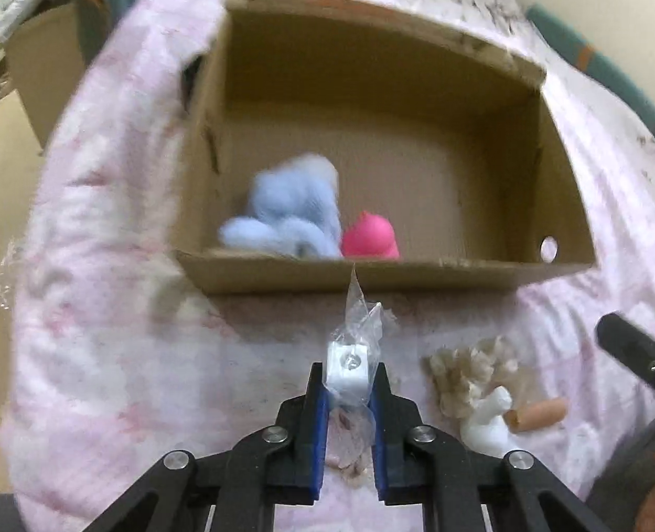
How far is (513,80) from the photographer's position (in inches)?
8.82

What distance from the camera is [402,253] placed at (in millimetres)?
250

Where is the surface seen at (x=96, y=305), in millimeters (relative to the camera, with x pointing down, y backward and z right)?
(23, -175, -155)

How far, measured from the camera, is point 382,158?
276 mm

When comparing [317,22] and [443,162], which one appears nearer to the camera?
[317,22]

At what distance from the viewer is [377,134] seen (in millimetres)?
283

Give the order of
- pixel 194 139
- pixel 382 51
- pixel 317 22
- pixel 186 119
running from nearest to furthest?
pixel 194 139 < pixel 317 22 < pixel 382 51 < pixel 186 119

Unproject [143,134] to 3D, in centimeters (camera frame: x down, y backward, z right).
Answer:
(-12.8, -25.5, -17.6)

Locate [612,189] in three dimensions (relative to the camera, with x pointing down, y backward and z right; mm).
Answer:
(-136, -360, 457)

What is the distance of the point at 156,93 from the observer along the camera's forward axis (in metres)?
0.28

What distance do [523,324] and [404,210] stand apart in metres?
0.14

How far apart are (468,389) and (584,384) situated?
0.16 metres

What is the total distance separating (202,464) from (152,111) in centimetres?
32.8

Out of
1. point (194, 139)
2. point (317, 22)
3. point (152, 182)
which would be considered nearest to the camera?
point (194, 139)

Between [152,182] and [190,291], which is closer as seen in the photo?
[190,291]

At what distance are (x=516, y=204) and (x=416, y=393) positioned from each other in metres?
0.21

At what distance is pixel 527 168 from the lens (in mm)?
256

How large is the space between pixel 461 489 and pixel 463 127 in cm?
33.8

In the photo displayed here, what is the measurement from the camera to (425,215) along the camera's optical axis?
0.880 feet

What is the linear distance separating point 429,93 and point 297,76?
119 millimetres

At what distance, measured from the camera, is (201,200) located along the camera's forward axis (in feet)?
0.56

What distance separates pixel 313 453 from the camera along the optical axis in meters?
0.07

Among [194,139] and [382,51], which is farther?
[382,51]
